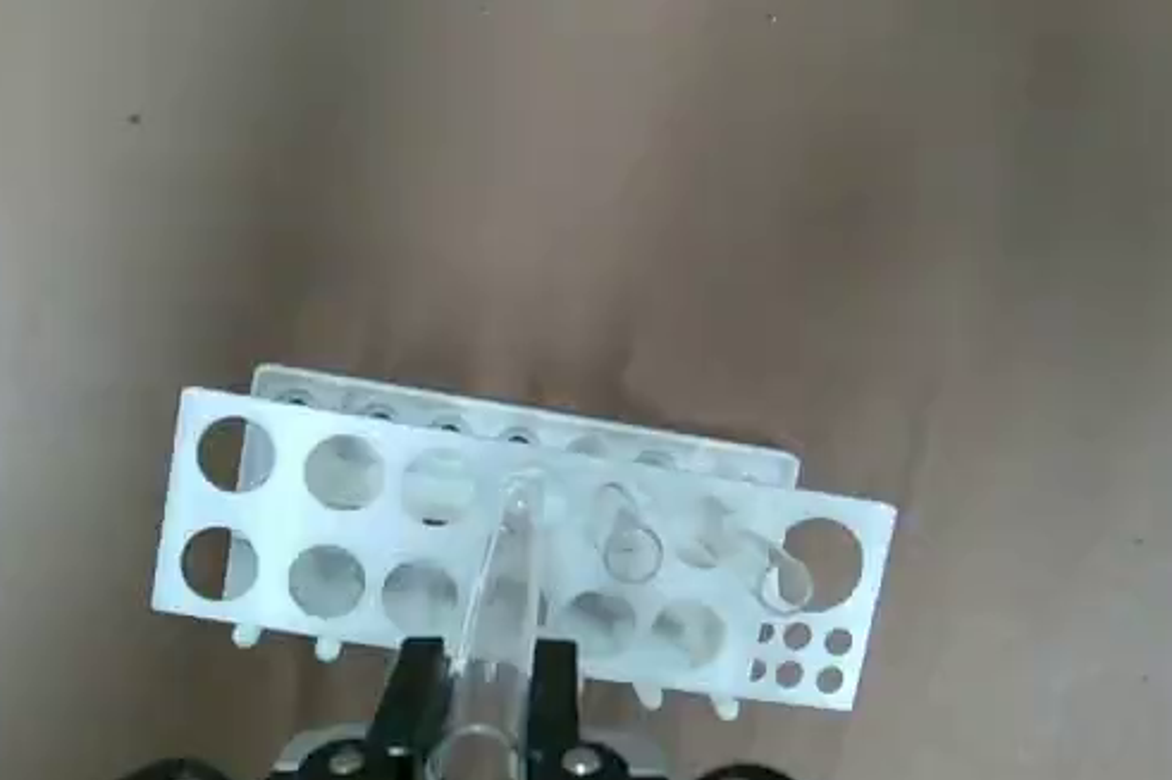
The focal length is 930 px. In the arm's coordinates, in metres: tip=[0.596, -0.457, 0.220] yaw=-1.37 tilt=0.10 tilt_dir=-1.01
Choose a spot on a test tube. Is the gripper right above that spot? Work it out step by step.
Test tube: at (476, 757)
Going straight down, the gripper lands at: (492, 689)
Offset right in the image ≈ -0.003 m
Offset up in the image ≈ 0.001 m
Image right, in the arm's axes = (cos(yaw), sin(yaw)) = (cos(-1.37), sin(-1.37)) = (0.199, -0.980)
Image up, in the arm's axes = (-sin(yaw), cos(yaw)) = (0.980, 0.199)
Move = offset right * image right + offset up * image up = -0.003 * (0.199, -0.980) + 0.001 * (0.980, 0.199) = (0.000, 0.003) m
Target = tip + move = (0.596, -0.457) + (0.000, 0.003) = (0.596, -0.454) m
Distance to move = sqrt(0.000^2 + 0.003^2) = 0.003 m
Lined up (within 0.02 m)? 0.003 < 0.02, so yes
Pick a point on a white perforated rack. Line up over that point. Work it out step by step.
White perforated rack: at (359, 518)
Going straight down, the gripper lands at: (492, 689)
Offset right in the image ≈ -0.037 m
Offset up in the image ≈ 0.002 m
Image right, in the arm's axes = (cos(yaw), sin(yaw)) = (cos(-1.37), sin(-1.37)) = (0.199, -0.980)
Image up, in the arm's axes = (-sin(yaw), cos(yaw)) = (0.980, 0.199)
Move = offset right * image right + offset up * image up = -0.037 * (0.199, -0.980) + 0.002 * (0.980, 0.199) = (-0.005, 0.037) m
Target = tip + move = (0.596, -0.457) + (-0.005, 0.037) = (0.591, -0.420) m
Distance to move = sqrt((-0.005)^2 + 0.037^2) = 0.037 m
Lined up to begin with (within 0.02 m)? 0.037 >= 0.02, so no
